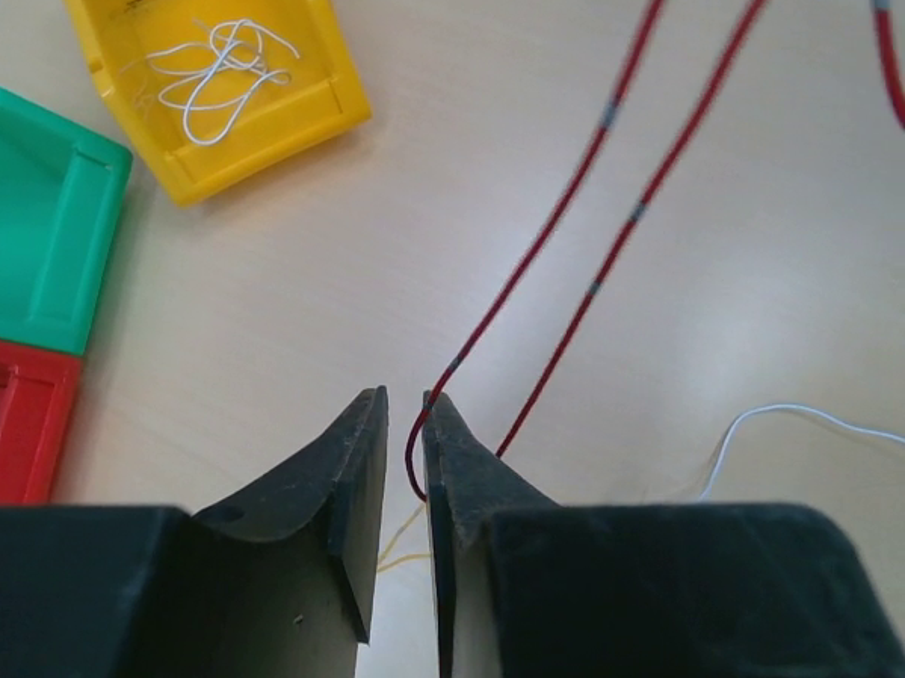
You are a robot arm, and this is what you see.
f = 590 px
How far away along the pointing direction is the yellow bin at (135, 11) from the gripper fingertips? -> 32.0 centimetres
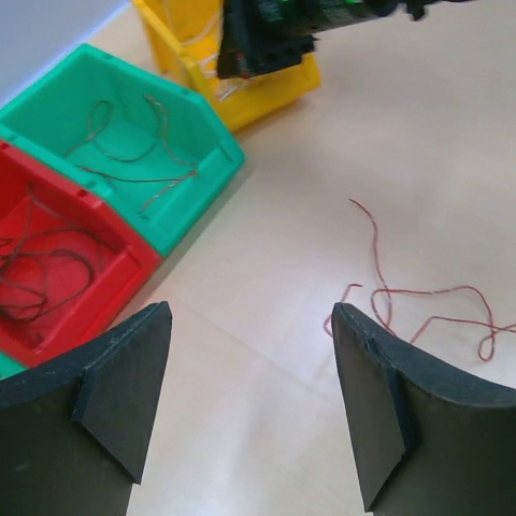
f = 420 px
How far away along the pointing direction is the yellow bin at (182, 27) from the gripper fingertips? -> 41.0 centimetres
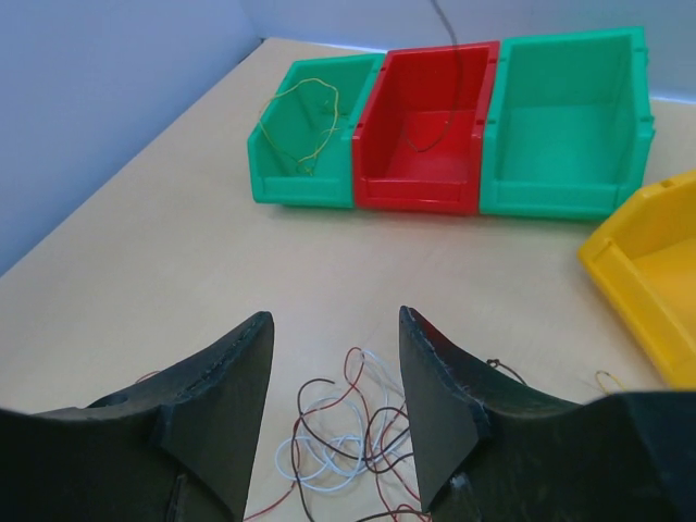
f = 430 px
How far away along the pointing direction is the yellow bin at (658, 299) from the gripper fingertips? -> 7.8 centimetres
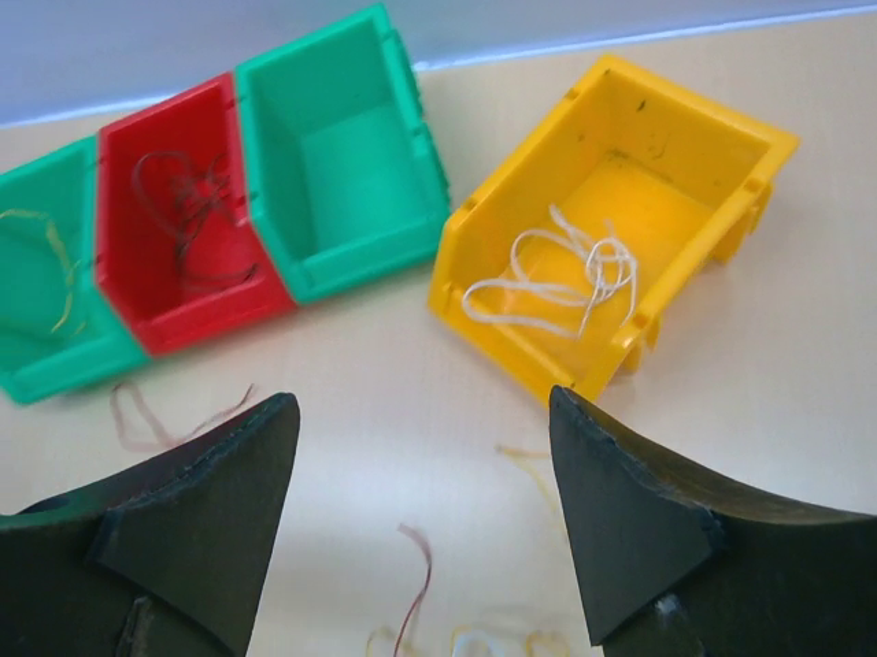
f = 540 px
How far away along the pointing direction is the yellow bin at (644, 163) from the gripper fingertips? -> 23.2 centimetres
